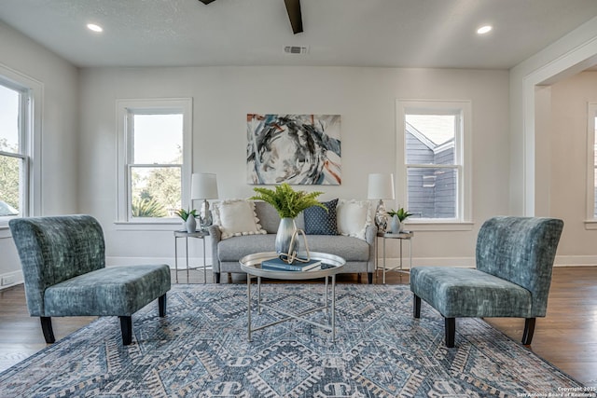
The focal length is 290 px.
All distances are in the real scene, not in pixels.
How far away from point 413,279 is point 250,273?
127 cm

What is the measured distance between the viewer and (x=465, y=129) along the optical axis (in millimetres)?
4027

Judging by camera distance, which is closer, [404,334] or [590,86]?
[404,334]

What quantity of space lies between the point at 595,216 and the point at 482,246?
3362 mm

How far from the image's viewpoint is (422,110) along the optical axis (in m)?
4.10

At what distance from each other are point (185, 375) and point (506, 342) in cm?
195

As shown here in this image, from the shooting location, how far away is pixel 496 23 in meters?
2.96

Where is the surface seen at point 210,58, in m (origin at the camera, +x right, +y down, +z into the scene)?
(-1.14, -1.82, 3.75)

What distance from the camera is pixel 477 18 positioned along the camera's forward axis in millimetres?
2863

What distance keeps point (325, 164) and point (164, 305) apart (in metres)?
2.55

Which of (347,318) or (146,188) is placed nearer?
(347,318)

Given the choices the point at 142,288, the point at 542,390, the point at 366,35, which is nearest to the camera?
the point at 542,390

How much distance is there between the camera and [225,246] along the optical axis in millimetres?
3139

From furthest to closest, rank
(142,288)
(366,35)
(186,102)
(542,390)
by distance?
(186,102), (366,35), (142,288), (542,390)

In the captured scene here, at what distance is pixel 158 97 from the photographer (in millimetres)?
3986

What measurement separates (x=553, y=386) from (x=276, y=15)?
3405mm

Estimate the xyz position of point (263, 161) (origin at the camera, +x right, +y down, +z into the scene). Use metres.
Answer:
(-0.47, -0.51, 3.94)

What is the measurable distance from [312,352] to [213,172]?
114 inches

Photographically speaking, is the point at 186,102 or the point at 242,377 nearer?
the point at 242,377

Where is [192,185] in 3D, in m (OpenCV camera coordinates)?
(-1.27, -0.17, 3.48)

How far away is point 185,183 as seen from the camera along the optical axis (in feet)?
13.1

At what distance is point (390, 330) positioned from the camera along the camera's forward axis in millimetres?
2023

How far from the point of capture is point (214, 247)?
3.21m
